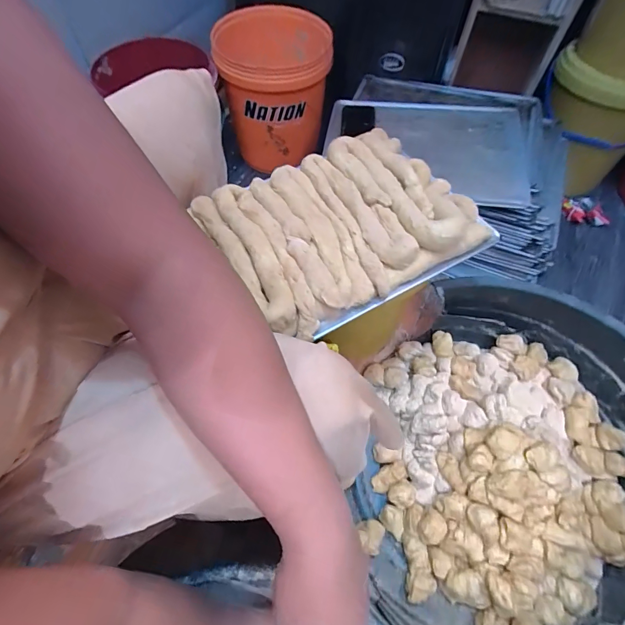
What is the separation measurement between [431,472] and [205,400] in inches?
20.72

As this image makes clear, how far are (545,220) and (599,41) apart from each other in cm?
38.8

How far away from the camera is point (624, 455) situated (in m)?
0.602

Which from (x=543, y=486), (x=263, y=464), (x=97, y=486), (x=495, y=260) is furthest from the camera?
(x=495, y=260)

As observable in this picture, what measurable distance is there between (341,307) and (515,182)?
1.732 ft

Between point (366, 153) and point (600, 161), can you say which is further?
point (600, 161)

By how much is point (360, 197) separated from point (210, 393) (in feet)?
1.416

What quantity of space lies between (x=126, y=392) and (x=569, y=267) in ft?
3.311

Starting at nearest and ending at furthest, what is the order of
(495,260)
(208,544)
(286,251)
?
(286,251) < (208,544) < (495,260)

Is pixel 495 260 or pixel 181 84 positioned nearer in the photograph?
pixel 181 84

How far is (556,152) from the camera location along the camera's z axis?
2.583 feet

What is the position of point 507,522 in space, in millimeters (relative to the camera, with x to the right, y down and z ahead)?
(297, 319, 548)

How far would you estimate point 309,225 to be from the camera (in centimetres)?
53.8

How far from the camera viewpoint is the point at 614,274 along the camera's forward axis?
0.882 meters

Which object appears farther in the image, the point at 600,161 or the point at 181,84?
the point at 600,161

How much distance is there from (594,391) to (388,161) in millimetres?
554

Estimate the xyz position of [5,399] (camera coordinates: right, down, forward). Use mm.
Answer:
(-203, 58, 238)

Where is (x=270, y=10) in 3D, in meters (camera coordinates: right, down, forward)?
(-0.118, -0.842, 1.005)

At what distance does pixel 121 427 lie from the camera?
293mm

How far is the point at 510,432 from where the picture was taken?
0.588 meters

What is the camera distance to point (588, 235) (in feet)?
3.021

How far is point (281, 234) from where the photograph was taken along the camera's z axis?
53.1 cm

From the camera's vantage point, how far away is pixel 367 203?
0.562 metres
